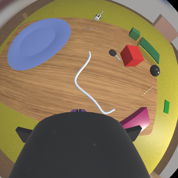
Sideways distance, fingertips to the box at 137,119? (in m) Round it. Right by 0.15 m.
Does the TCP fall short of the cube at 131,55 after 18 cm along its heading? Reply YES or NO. NO.
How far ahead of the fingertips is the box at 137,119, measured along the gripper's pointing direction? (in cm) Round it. Around 3 cm.
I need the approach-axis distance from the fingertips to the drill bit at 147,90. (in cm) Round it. Around 9 cm.
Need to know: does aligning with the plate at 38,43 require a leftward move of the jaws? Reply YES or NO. YES.
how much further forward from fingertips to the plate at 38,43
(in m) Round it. Around 0.17 m.
